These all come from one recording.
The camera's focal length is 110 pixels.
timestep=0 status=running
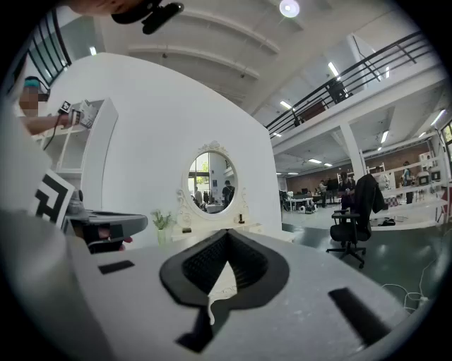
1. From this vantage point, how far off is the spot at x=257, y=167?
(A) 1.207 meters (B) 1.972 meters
A
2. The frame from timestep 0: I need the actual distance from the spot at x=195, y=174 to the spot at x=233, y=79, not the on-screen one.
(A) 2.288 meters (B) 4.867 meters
B
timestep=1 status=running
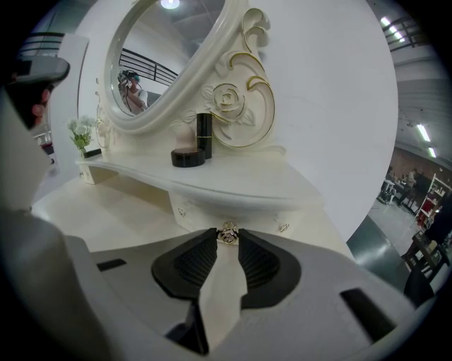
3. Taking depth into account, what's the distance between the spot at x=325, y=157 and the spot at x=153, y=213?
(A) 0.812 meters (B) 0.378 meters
B
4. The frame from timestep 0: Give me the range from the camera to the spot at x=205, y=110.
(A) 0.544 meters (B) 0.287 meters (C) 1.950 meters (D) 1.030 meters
D
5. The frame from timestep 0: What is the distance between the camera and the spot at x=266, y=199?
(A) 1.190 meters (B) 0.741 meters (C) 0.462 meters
A
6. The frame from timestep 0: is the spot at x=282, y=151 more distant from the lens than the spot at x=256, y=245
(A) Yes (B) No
A
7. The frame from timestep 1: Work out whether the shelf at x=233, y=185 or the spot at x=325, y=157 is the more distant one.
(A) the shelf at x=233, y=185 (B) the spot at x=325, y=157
B
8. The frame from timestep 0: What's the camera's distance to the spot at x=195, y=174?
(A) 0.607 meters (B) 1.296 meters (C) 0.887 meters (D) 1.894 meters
C
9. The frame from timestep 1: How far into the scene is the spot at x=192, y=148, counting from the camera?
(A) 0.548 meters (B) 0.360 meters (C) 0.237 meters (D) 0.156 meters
D
